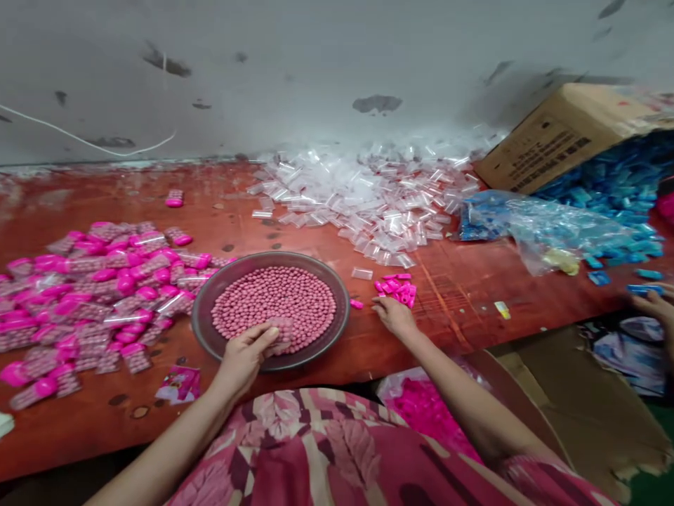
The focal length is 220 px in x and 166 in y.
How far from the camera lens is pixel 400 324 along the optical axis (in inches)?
16.82

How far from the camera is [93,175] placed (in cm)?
62.3

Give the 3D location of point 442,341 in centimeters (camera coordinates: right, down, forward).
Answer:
(26.7, 29.9, 56.1)

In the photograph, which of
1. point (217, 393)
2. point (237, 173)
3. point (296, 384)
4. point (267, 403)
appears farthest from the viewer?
point (237, 173)

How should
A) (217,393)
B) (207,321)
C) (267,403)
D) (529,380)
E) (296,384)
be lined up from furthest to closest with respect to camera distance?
(529,380) > (296,384) > (207,321) > (267,403) > (217,393)

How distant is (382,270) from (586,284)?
70.4cm

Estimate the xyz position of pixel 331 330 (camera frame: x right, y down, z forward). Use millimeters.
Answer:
(-12, 216, 460)

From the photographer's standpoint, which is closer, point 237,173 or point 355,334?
point 355,334

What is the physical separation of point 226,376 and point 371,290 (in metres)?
0.390

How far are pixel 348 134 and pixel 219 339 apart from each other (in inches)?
36.48

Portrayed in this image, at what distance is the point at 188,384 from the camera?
1.447ft

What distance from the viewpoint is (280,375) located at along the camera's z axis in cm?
47.5

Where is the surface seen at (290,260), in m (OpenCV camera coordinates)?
(-0.111, 0.024, 0.516)

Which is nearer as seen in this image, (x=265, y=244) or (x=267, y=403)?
(x=267, y=403)

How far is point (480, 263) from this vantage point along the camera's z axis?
679mm

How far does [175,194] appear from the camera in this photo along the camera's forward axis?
62.0cm

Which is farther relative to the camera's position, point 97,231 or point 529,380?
point 529,380

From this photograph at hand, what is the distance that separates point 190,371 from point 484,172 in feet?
3.953

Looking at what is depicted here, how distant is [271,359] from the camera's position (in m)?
0.439

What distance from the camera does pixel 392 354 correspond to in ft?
1.714

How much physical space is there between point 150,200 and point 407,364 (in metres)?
0.902

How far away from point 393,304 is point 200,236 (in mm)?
550

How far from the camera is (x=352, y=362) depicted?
504 millimetres
